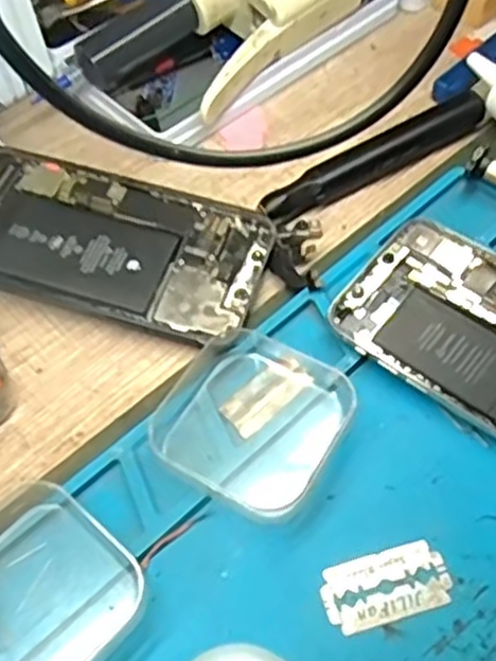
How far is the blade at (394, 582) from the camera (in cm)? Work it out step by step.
Edges: (323, 607), (447, 566)
Actual span ≈ 4.3 cm
Span in pixels = sqrt((447 - 323)^2 + (607 - 566)^2) = 131 px
Focal length ≈ 760 px
Depth = focal length * actual span / span in pixels = 760 * 4.3 / 131 = 24.9 cm
